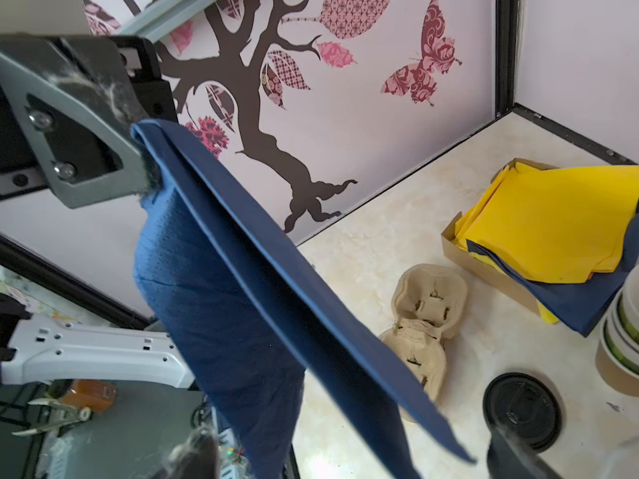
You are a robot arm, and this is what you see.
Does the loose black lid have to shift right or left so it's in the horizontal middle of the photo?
left
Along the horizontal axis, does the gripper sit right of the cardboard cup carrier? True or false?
False.
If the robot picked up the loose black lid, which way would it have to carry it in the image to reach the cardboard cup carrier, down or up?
up
